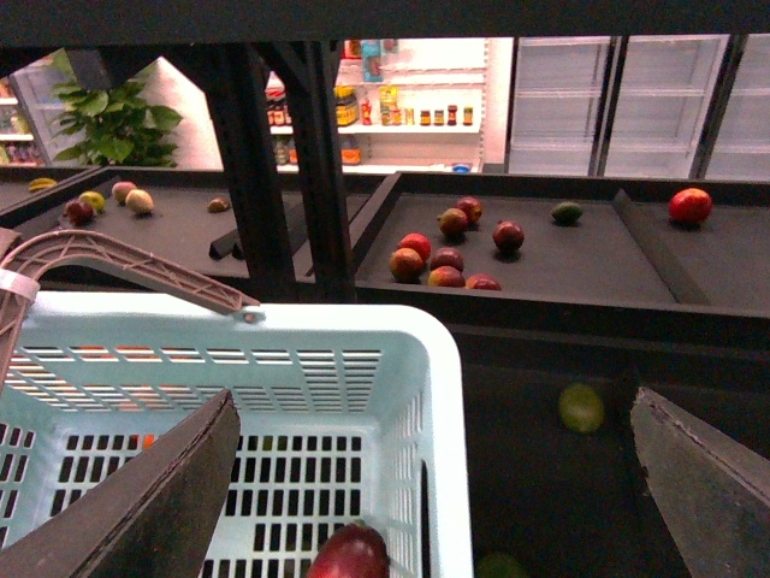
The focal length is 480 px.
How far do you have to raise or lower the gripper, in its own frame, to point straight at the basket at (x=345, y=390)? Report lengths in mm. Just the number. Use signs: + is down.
201
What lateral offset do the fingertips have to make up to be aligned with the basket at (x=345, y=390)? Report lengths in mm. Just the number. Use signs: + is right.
-42
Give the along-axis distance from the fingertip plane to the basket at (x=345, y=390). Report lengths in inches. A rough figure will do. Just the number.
9
